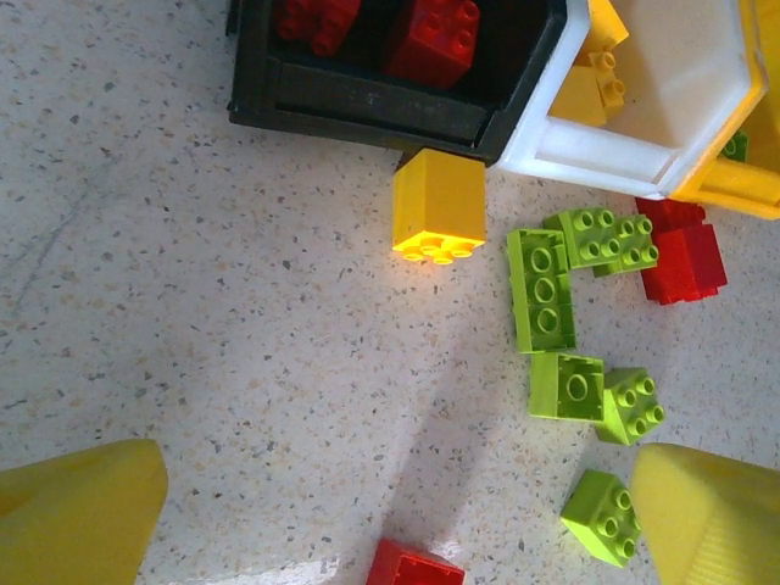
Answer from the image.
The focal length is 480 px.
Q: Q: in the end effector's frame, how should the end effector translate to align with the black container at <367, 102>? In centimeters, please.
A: 1.3 cm to the left and 5.4 cm up.
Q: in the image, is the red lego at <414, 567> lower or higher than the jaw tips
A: Lower.
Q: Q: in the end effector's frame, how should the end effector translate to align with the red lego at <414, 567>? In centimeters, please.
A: 0.8 cm to the right and 11.2 cm down.
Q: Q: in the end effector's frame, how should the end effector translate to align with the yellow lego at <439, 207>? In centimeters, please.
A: 1.7 cm to the right and 1.3 cm up.
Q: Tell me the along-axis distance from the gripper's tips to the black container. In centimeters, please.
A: 13.4 cm.
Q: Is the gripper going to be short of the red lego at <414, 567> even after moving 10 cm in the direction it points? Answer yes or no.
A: No.
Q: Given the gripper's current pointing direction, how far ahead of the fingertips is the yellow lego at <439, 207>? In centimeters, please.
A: 12.9 cm.
